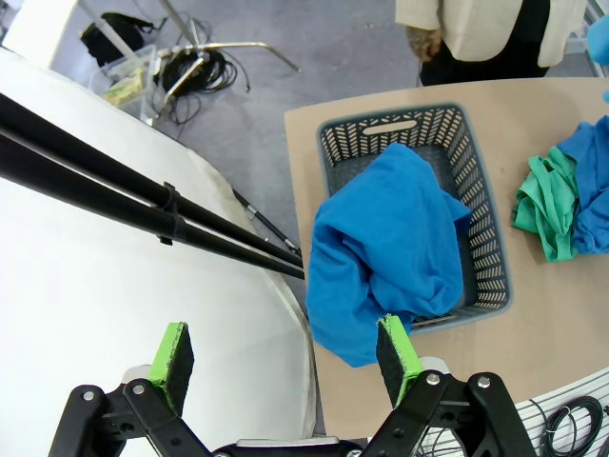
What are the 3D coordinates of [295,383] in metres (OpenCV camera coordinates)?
(-0.009, 0.532, 1.164)

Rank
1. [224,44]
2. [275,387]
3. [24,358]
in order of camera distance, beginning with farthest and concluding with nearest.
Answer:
[224,44] → [275,387] → [24,358]

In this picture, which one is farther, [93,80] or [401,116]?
[93,80]

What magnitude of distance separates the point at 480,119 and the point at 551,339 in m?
0.411

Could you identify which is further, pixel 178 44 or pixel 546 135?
pixel 178 44

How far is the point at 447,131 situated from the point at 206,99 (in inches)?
61.08

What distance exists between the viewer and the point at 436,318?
0.450 m

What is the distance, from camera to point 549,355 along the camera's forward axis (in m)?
0.451

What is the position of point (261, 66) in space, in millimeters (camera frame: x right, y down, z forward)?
(-198, -908, 1706)

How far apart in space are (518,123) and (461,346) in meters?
0.415

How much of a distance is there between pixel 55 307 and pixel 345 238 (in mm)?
394

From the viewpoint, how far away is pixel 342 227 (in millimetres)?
374

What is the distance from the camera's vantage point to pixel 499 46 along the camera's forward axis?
1.895 ft

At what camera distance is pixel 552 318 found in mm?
462

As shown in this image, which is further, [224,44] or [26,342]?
[224,44]

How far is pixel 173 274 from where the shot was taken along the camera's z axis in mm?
747

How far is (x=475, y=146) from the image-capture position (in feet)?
1.380

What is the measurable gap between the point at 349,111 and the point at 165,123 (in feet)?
4.888

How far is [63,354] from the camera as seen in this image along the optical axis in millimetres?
350

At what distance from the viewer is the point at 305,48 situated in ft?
5.444

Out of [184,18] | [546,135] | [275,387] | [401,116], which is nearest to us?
[401,116]

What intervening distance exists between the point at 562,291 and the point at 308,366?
41.88 inches

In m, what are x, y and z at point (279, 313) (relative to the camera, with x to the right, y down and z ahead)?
(-0.069, 0.291, 1.255)
